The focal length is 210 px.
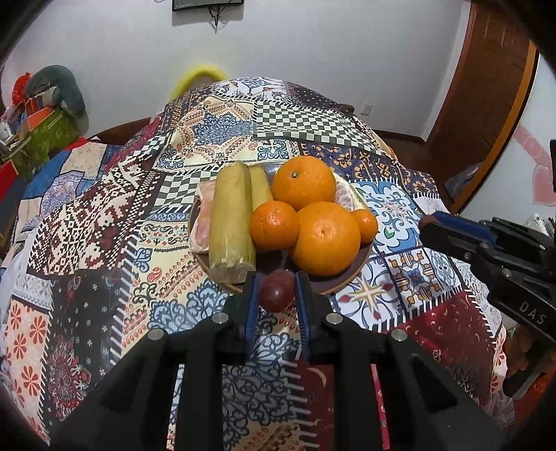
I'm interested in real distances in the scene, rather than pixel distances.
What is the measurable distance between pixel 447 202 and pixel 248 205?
172.9 cm

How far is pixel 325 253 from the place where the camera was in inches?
6.22

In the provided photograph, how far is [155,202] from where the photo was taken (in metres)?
0.24

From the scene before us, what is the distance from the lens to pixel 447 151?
1.48 m

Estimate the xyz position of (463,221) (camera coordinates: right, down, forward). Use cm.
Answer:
(13.3, -0.2, 11.1)

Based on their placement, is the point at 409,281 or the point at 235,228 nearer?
the point at 235,228

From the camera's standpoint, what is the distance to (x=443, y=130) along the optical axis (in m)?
1.45

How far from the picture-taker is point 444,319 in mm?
152

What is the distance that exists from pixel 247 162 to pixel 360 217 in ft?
0.68

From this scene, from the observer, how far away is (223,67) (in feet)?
3.32

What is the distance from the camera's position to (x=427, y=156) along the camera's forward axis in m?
1.70

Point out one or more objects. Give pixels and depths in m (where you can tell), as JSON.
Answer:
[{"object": "wooden door", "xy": [487, 104]}, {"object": "brown plate", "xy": [342, 279], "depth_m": 0.171}, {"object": "dark red round fruit", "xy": [277, 290], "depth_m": 0.111}, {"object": "patchwork cloth", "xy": [104, 225], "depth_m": 0.182}]

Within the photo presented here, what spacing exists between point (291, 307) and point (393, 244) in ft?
0.44

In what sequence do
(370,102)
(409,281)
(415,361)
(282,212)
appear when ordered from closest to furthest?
(415,361) → (282,212) → (409,281) → (370,102)

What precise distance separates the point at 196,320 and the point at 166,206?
0.14 metres

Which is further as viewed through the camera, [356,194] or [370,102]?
[370,102]

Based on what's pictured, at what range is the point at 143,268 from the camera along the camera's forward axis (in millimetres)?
171

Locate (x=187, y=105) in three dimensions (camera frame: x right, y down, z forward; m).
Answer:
(-0.229, -0.297, 0.442)
